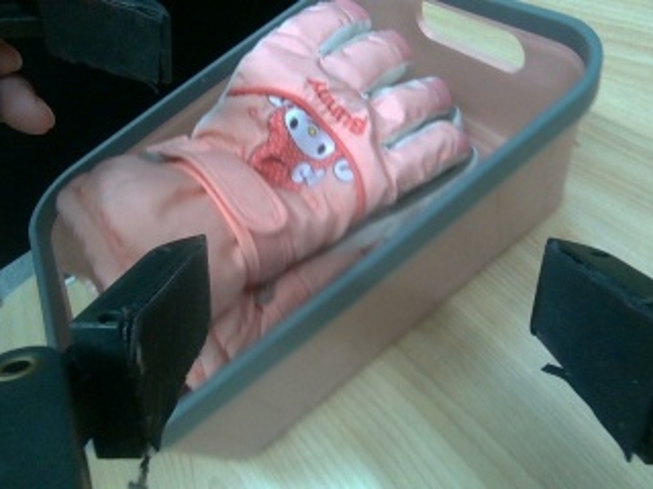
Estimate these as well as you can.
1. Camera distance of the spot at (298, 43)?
Approx. 20.6 centimeters
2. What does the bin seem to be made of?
The bin seems to be made of plastic.
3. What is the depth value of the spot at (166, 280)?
Approx. 7.4 centimeters
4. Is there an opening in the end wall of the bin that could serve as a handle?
Yes, there is.
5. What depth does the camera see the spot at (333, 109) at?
Approx. 19.5 centimeters
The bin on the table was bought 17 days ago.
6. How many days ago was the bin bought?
The bin was bought 17 days ago.
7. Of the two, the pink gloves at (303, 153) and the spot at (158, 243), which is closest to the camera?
The spot at (158, 243)
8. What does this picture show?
A pair of pink padded gloves with a cartoon character on them lies in a plastic bin on a light wood-grain table, with black gripper parts in the foreground.
